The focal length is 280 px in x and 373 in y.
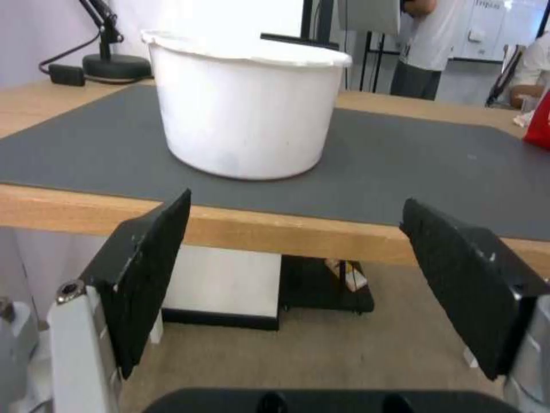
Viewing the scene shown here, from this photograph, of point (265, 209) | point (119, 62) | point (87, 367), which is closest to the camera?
point (87, 367)

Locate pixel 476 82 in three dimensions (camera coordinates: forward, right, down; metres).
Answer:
(2.834, 2.083, -0.949)

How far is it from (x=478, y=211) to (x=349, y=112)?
32.5 cm

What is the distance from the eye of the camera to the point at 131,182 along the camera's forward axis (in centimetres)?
27.0

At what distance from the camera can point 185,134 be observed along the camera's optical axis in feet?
0.928

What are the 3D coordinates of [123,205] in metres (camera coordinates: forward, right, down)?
(0.245, -0.133, -0.001)

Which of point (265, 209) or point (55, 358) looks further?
point (265, 209)

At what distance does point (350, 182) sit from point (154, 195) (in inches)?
8.13

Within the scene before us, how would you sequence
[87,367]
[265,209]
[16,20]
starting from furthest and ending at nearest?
[16,20], [265,209], [87,367]

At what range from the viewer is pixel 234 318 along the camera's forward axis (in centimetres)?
114.6

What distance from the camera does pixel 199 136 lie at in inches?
10.79

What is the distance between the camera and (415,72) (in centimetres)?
202.9

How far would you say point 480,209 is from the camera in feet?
0.969

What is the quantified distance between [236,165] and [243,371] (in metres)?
0.889

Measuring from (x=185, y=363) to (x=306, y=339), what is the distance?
1.560 ft

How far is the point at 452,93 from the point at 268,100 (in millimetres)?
3312

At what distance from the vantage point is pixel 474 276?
0.283 feet

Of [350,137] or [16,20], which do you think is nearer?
[350,137]

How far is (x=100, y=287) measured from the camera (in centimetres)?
7.7

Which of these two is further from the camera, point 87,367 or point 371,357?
point 371,357

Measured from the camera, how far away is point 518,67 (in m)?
1.848

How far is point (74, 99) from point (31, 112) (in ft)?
0.260

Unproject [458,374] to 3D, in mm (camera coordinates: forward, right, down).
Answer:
(1102, 737, 505)
